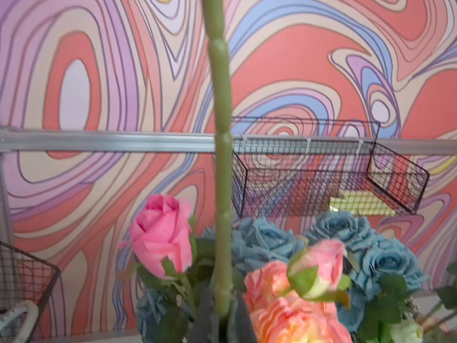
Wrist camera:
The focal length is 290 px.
gripper aperture needed for the hot-pink rose at (161, 229) in millimeters?
42mm

Say the depth of the hot-pink rose at (161, 229). In millimeters, please.
206mm

